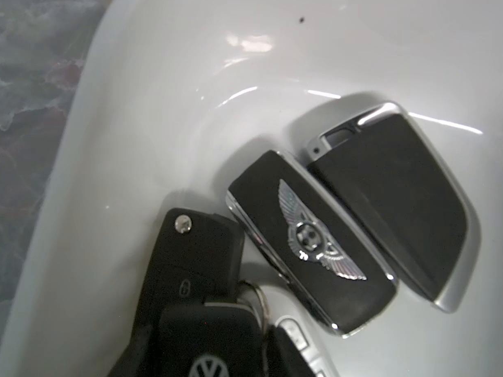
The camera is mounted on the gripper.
sideways offset of the black Volkswagen-badged car key at <207, 375> from fingertips: 0.2 centimeters left
